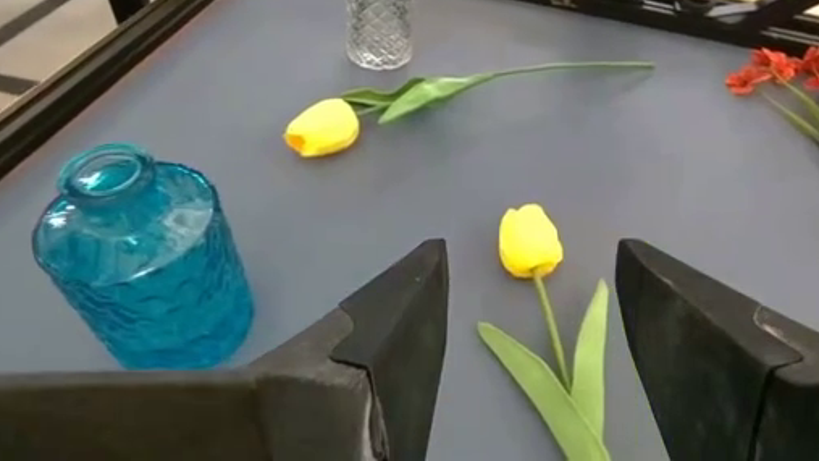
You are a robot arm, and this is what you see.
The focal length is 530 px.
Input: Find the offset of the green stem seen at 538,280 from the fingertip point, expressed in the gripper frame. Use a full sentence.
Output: The three-part move needed to put the fingertips on the green stem seen at 538,280 is 0.8 inches to the right, 3.9 inches down and 6.3 inches forward.
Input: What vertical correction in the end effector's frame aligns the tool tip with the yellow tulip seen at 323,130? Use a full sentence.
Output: The up/down move of the end effector in its own frame that lines it up with the yellow tulip seen at 323,130 is 1.2 inches down.
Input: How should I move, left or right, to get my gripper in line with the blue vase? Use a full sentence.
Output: To grasp the blue vase, the jaws have to slide left.
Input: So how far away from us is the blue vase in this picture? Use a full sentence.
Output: From the viewpoint of this photo, the blue vase is 7.3 inches away.
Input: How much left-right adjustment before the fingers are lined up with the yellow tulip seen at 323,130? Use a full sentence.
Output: Compared with the fingertips, the yellow tulip seen at 323,130 sits off to the side by 4.5 inches to the left.
